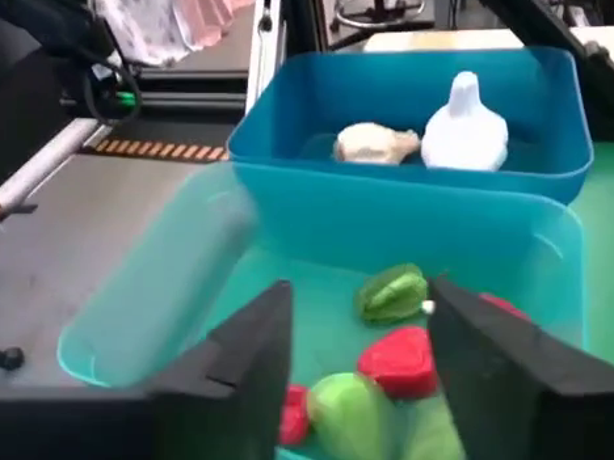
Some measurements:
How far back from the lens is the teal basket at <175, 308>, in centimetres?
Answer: It's 21.9 centimetres away.
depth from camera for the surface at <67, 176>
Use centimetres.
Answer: Looks like 186.6 centimetres.
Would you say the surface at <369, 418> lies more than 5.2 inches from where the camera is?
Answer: Yep
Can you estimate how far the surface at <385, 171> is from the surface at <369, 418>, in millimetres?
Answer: The distance is about 109 millimetres.
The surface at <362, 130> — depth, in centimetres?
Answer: 28.1 centimetres or so.
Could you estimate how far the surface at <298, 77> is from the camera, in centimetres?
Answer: Roughly 30.3 centimetres.
